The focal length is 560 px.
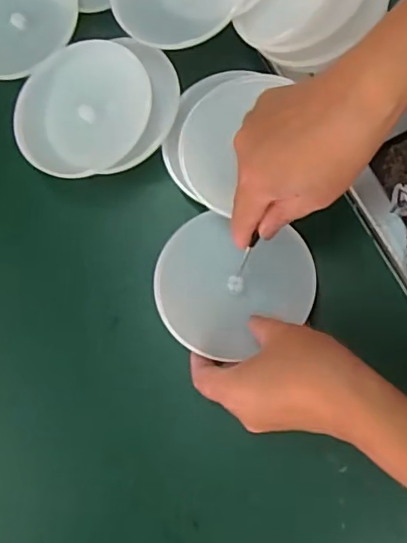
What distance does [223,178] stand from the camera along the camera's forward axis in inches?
16.17

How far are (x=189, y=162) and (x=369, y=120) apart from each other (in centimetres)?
15.9

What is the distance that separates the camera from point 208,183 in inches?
16.03

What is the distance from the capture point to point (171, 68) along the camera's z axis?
0.424 metres

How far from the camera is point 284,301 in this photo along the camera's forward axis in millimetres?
414

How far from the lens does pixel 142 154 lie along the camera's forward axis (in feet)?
1.383

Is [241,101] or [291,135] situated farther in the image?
[241,101]

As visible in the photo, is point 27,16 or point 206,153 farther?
point 27,16

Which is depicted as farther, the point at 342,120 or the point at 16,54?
the point at 16,54

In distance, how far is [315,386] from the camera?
12.16 inches

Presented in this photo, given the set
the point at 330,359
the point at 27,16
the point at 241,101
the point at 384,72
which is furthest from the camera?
the point at 27,16

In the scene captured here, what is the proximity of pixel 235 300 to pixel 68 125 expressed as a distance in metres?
0.188

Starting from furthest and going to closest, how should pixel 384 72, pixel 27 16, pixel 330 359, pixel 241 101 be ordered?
pixel 27 16 > pixel 241 101 > pixel 330 359 > pixel 384 72

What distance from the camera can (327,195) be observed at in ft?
1.029

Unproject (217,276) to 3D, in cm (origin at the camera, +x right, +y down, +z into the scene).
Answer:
(1.1, 0.3, 41.5)

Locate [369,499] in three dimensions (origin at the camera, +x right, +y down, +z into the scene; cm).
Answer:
(11.7, 15.9, 39.9)

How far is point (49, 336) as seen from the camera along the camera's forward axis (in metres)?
1.585

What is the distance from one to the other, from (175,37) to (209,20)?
30 mm

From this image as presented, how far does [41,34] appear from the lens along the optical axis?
476 millimetres

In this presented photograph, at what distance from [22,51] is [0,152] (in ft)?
4.056

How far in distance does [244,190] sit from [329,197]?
0.162 ft

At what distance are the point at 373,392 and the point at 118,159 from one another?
251mm

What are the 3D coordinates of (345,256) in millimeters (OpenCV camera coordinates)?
(122, -13, 470)
